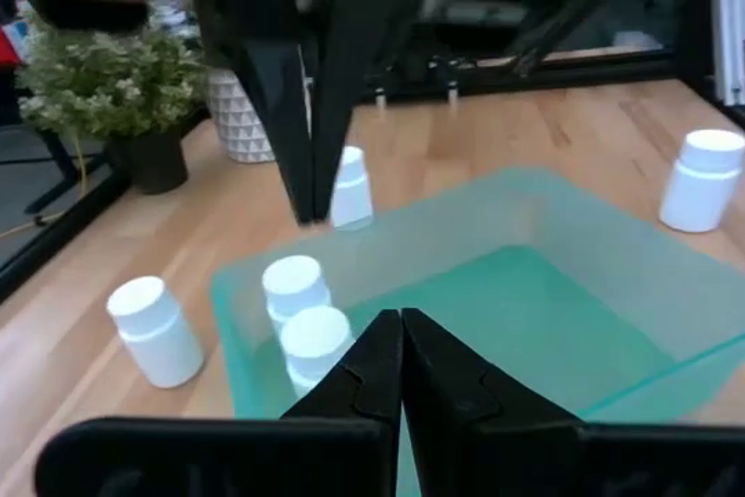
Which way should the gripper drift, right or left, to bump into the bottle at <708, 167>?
right
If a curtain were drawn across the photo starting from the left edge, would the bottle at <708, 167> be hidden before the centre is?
no
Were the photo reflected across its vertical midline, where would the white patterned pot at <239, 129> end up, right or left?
right
